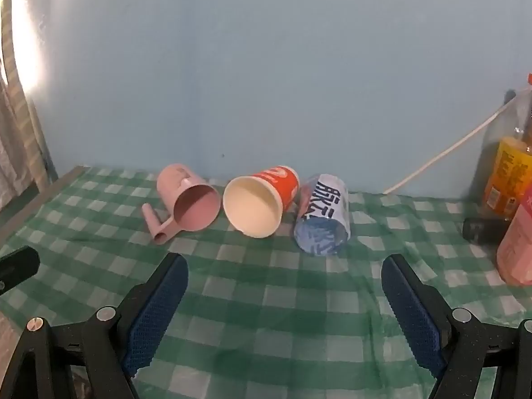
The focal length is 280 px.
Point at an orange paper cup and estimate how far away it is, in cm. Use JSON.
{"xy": [257, 200], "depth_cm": 39.0}
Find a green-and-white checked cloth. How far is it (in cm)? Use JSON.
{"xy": [283, 350], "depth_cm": 23.3}
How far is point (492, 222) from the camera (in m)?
0.353
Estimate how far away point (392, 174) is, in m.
0.470
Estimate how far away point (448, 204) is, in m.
0.459
